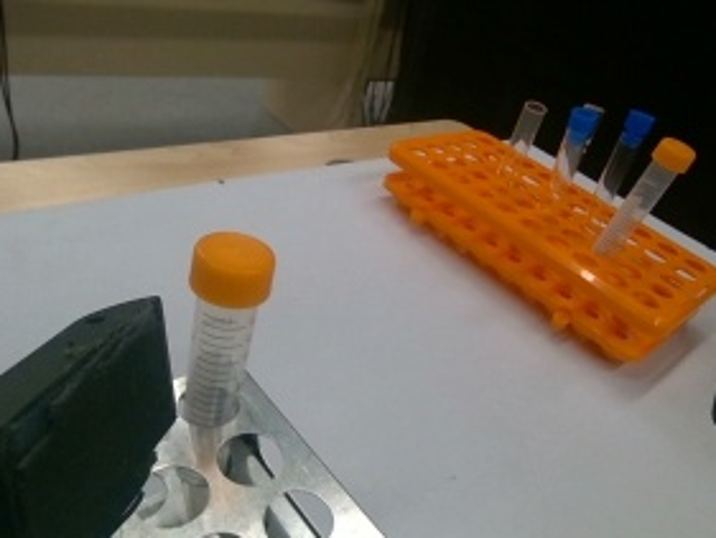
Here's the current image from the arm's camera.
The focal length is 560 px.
<question>What is the camera-frame offset (left/right, up/down, forward/back) of the blue cap at pixel (638, 121) relative to the orange-capped tube at pixel (233, 266)? Report lengths in centimetres. Count right and up and forward as positive.</question>
<answer>(20.2, 11.0, 22.0)</answer>
<question>Reply with right or left: which side of the orange-capped tube is the orange rack at pixel (472, 189) on in the image?</question>
<answer>right</answer>
<question>Would carrying the orange rack at pixel (472, 189) to the orange-capped tube move it farther from the camera or closer to the camera?</question>
<answer>closer</answer>
